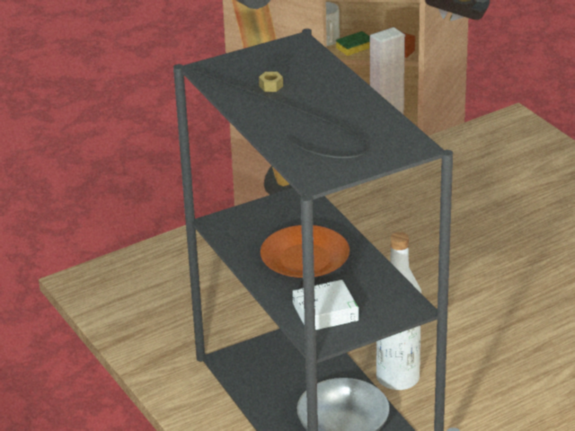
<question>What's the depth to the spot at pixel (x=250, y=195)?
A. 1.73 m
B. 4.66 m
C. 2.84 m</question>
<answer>B. 4.66 m</answer>
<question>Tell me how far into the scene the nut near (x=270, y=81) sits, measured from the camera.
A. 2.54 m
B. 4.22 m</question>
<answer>A. 2.54 m</answer>
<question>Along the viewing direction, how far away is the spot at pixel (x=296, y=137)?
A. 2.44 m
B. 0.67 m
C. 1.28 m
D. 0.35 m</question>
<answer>A. 2.44 m</answer>
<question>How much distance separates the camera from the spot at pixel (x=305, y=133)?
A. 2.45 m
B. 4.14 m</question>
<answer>A. 2.45 m</answer>
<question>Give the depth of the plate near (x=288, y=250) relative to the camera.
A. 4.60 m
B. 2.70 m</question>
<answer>B. 2.70 m</answer>
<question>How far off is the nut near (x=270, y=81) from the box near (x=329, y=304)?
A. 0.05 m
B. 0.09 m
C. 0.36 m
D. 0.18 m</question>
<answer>C. 0.36 m</answer>
